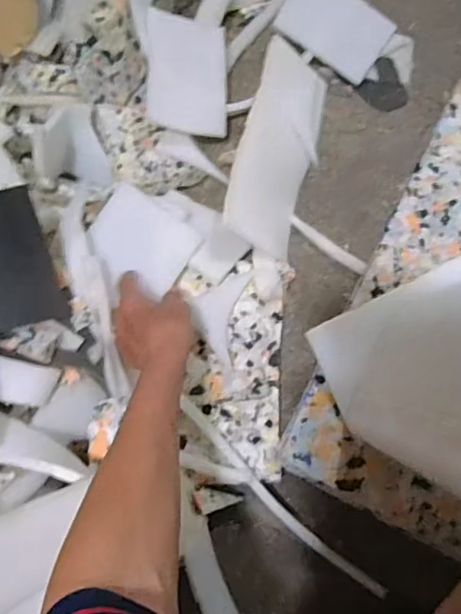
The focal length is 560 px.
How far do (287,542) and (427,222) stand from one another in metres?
0.430

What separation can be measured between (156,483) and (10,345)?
24.3cm

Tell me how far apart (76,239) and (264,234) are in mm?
228

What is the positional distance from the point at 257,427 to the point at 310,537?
13.3cm

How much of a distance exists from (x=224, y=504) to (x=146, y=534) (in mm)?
281

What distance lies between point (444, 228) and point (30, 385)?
523 mm

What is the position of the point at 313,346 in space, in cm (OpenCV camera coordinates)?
(9.8, 4.7, 64.5)

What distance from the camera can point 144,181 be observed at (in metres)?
0.717

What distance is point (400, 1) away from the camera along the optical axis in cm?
87.7

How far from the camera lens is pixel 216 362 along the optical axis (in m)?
0.665

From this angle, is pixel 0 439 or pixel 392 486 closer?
pixel 0 439

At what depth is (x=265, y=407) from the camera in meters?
0.649

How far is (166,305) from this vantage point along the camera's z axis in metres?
0.539

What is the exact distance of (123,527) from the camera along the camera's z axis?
0.355 meters

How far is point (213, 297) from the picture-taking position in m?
0.684

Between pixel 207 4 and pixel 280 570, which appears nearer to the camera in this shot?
pixel 280 570

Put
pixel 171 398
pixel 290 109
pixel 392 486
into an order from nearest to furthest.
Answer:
pixel 171 398, pixel 392 486, pixel 290 109

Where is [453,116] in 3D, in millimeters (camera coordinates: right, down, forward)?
(305, -260, 750)

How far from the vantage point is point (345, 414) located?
2.066ft

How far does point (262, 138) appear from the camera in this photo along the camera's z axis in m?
0.707

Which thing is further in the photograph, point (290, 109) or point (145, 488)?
point (290, 109)

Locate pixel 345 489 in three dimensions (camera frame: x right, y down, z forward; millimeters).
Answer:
(127, 201, 604)

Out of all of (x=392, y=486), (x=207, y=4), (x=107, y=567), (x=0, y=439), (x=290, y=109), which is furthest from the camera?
(x=207, y=4)
